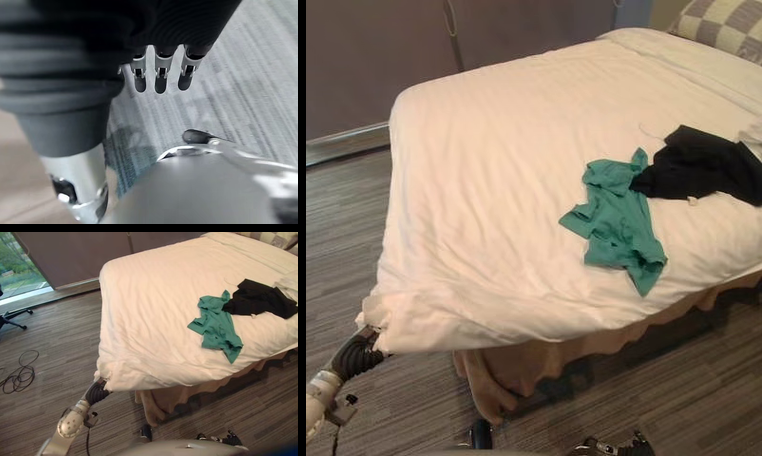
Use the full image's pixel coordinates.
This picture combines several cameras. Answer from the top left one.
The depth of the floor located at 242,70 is 541 millimeters.
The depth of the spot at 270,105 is 498 millimeters.
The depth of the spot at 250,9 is 572 millimeters.
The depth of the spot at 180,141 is 554 millimeters.
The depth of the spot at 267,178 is 143 millimeters.
